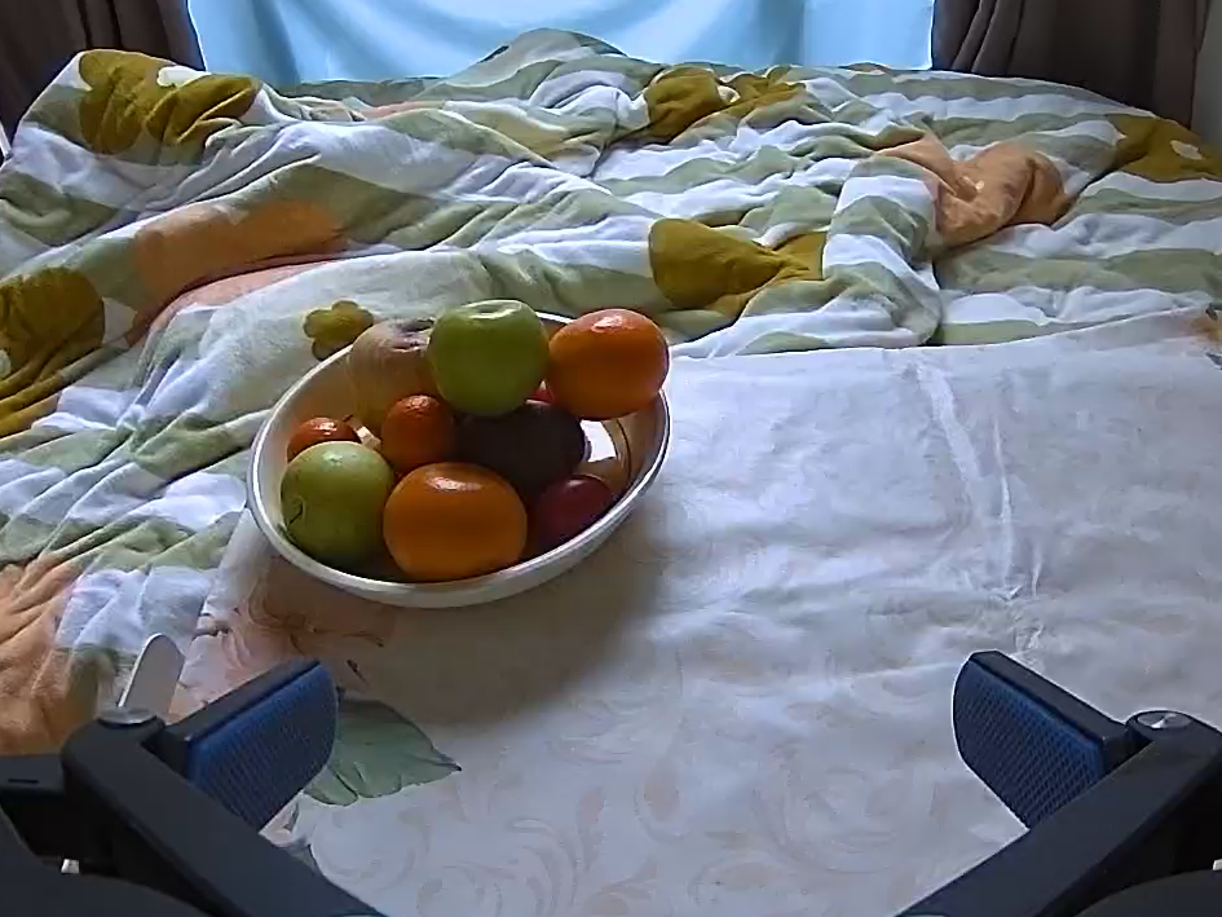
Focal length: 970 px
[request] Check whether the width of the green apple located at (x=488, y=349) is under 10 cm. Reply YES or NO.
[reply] YES
